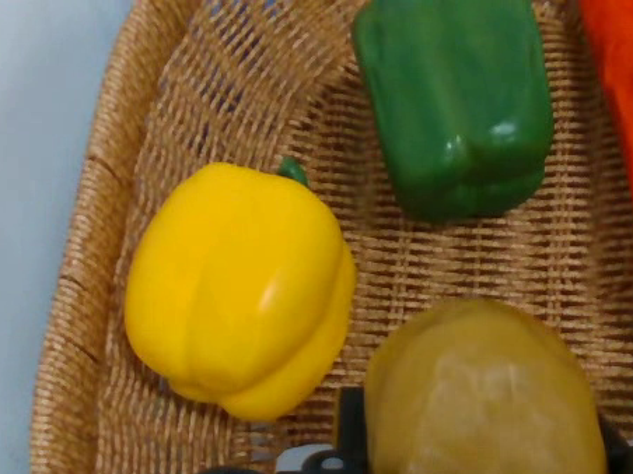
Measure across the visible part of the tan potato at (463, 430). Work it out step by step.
Physical span ≈ 4.2 cm
Edge pixels: (368, 435), (600, 425)
Apparent span = √((600 - 368)² + (435 - 425)²) = 232 px
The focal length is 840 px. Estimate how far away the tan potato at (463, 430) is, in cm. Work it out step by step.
Depth = focal length · physical span / apparent span = 840 · 4.2 / 232 = 15.2 cm
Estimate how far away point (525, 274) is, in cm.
31.6
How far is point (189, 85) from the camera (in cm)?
32.5
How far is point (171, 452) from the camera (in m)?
0.293
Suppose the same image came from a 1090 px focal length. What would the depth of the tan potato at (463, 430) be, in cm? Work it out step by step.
Depth = focal length · physical span / apparent span = 1090 · 4.2 / 232 = 19.7 cm
